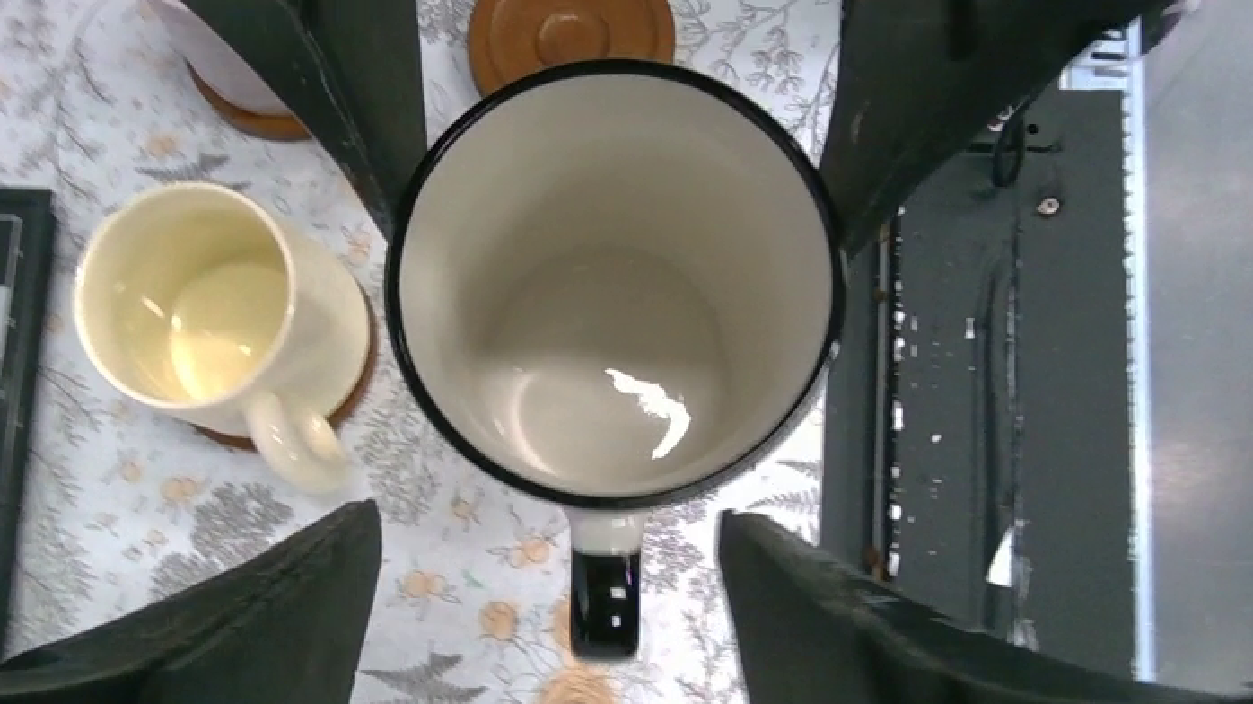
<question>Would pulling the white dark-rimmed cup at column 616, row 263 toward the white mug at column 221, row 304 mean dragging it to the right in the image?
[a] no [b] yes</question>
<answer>a</answer>
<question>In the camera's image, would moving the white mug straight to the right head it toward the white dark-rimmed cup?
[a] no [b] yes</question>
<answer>b</answer>
